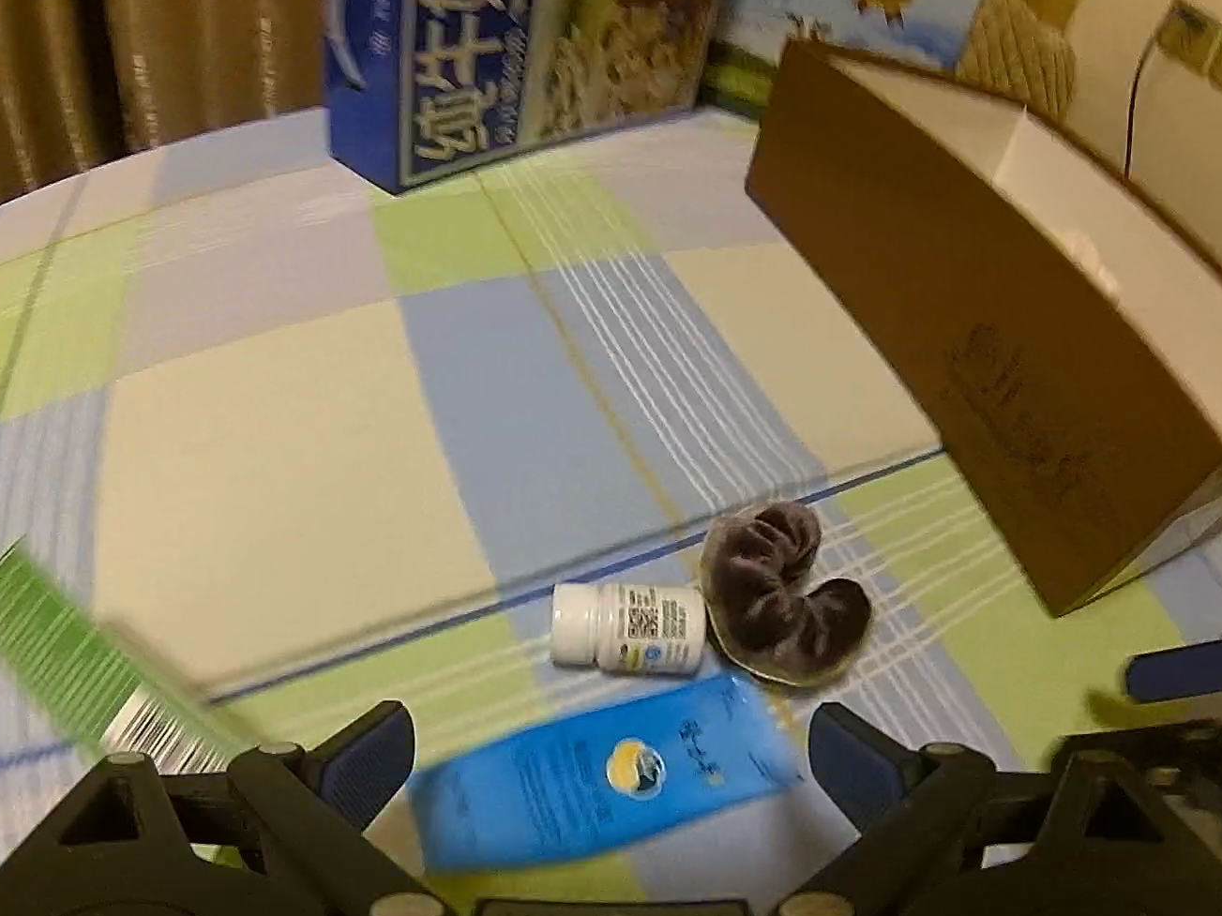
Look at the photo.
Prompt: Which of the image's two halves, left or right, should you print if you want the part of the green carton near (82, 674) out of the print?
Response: right

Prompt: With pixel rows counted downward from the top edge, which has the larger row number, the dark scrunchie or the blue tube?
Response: the blue tube

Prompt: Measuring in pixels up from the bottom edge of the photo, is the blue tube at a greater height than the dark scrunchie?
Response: no

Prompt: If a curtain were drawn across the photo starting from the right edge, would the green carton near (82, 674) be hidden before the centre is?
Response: no

